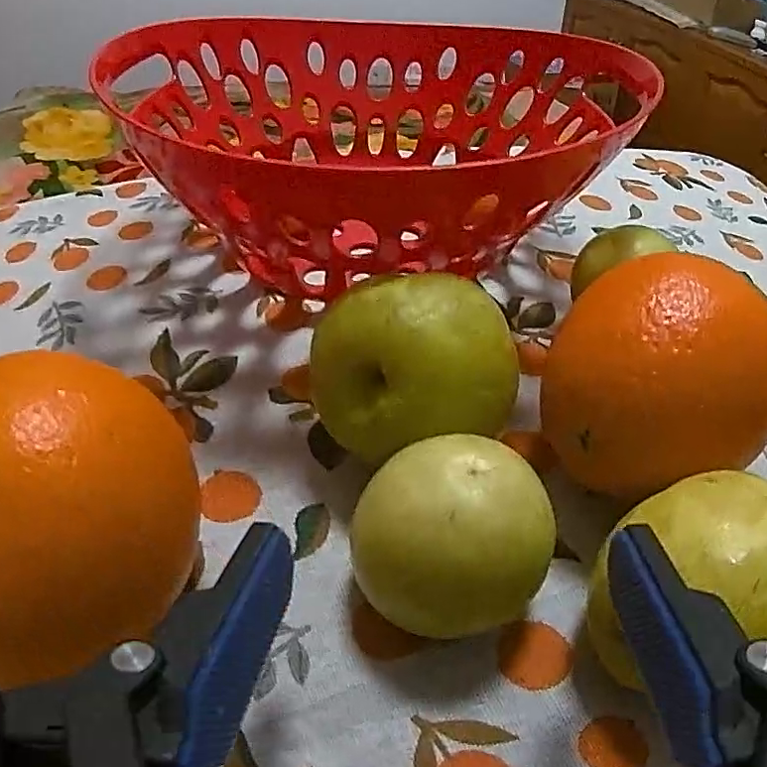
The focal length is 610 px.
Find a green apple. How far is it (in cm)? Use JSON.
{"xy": [416, 368], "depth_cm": 15.7}
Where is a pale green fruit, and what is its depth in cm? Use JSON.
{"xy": [453, 535], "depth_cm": 12.8}
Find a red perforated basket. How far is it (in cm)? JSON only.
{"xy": [376, 35], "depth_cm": 32.4}
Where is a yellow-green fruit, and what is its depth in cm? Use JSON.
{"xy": [738, 551], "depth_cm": 11.8}
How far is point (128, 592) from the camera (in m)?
0.111
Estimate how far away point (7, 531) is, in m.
0.092
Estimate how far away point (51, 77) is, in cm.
155.2
